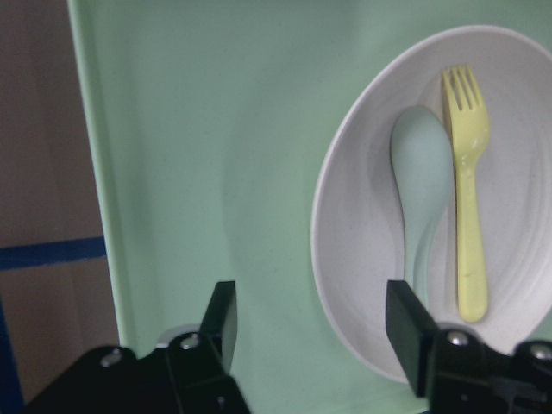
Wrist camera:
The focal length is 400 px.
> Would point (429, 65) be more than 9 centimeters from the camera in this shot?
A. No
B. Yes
B.
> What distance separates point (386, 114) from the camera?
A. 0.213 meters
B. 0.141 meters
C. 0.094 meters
A.
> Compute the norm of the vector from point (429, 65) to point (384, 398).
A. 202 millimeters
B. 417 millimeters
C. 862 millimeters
A.
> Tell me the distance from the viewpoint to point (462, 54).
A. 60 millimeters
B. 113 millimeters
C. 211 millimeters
C.
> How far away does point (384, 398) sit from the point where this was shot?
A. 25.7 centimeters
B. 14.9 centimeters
A.
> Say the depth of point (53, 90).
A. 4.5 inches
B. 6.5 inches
B.
